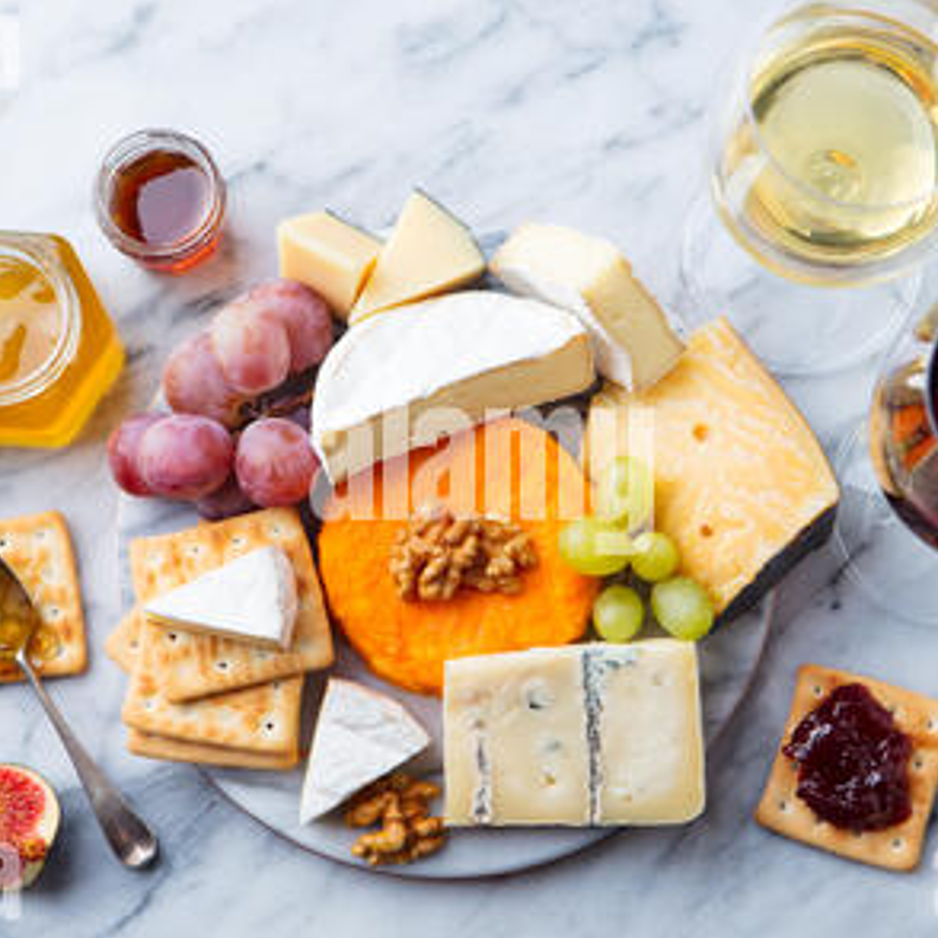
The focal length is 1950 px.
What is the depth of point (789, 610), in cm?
78.6
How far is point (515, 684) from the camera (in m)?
0.744
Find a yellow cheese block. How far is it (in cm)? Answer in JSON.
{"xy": [722, 467], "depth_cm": 74.8}
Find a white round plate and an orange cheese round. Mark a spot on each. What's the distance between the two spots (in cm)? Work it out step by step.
White round plate: pixel (464, 847), depth ~ 75.5 cm
Orange cheese round: pixel (470, 614), depth ~ 76.0 cm
Difference across the image ~ 9.0 cm
Depth difference = 76.0 - 75.5 = 0.5 cm
Straight-line distance = sqrt(difference across the image**2 + depth difference**2) = sqrt(9.0**2 + 0.5**2) = 9.0 cm
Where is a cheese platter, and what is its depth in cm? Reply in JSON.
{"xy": [486, 633], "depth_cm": 76.0}
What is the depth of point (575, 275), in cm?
74.2
